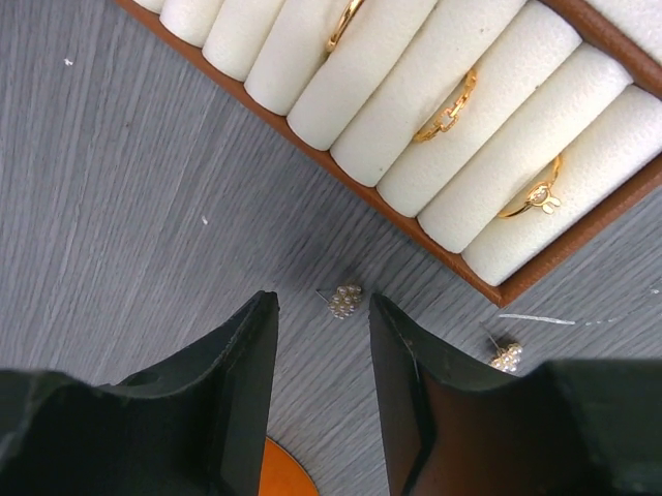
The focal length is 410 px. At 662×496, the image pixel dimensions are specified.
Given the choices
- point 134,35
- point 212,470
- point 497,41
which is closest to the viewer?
point 212,470

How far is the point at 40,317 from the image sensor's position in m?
0.212

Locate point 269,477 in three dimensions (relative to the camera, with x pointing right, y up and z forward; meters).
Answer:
(-0.030, -0.109, 0.193)

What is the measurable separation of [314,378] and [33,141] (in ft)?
0.501

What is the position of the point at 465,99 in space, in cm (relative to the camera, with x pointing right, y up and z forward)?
(3.0, 3.4, 9.2)

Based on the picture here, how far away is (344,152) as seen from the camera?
0.108 m

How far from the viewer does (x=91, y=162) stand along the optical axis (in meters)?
0.160

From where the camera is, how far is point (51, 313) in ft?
0.684

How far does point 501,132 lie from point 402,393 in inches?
2.55

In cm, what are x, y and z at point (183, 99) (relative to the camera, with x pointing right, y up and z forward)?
(-5.1, 5.1, 13.8)

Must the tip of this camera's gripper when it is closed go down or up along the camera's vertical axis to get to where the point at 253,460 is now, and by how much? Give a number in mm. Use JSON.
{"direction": "down", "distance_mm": 34}

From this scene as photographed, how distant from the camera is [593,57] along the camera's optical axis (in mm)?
86

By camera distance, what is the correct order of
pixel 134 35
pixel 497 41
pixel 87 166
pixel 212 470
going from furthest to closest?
pixel 87 166, pixel 134 35, pixel 497 41, pixel 212 470

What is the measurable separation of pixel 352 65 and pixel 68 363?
0.224 m

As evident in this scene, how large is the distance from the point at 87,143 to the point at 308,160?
9.1 centimetres

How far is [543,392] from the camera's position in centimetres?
3.7

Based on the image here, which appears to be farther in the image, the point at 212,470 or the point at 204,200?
the point at 204,200

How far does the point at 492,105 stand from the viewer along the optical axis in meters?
0.094

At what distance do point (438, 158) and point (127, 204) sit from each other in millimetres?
126

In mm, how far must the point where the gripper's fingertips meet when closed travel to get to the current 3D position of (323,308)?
12

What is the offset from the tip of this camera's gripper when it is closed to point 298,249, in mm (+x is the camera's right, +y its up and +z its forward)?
(-9, 18, 2)

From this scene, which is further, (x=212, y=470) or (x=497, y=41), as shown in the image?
(x=497, y=41)

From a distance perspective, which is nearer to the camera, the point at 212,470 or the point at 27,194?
the point at 212,470

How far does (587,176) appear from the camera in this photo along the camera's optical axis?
95mm

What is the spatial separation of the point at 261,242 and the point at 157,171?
1.87 inches

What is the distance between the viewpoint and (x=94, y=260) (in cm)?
18.3

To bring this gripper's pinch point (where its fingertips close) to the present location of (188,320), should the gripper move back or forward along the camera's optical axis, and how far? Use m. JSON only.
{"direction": "forward", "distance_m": 0.034}
